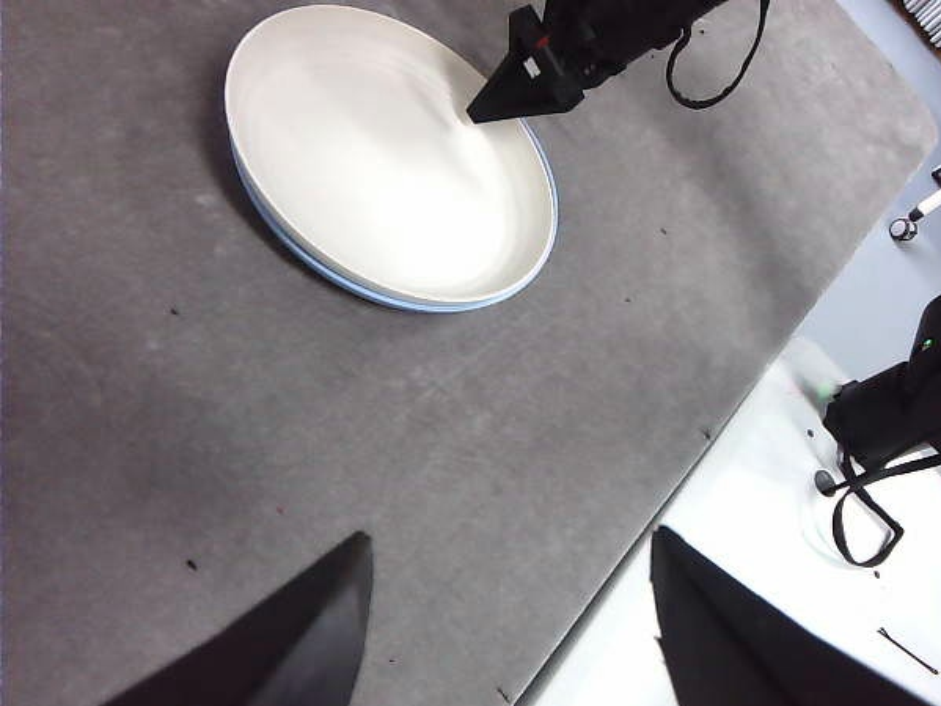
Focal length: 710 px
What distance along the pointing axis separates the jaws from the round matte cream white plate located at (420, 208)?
Something like 344 millimeters.
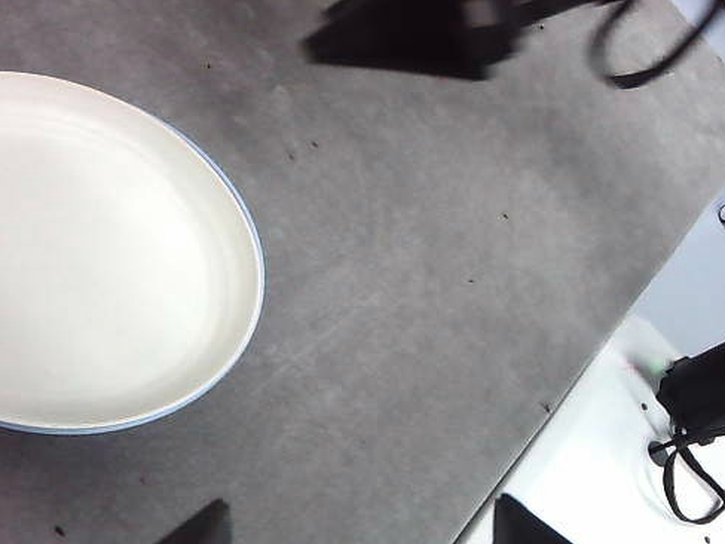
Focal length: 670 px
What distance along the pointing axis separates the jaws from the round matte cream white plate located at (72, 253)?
Something like 244 millimeters.
